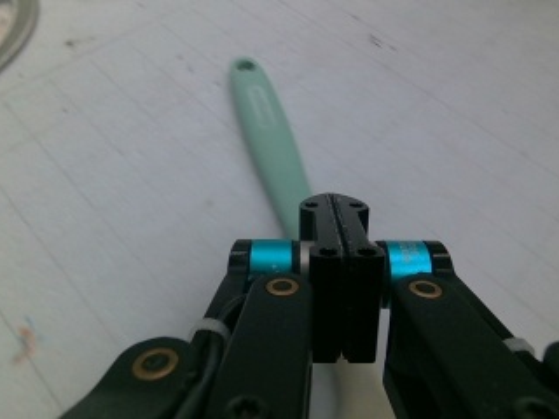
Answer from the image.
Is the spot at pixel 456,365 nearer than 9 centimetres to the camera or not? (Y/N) Y
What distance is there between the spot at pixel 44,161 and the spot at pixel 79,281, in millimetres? 53 millimetres
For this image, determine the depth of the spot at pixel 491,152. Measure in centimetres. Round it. 15 centimetres
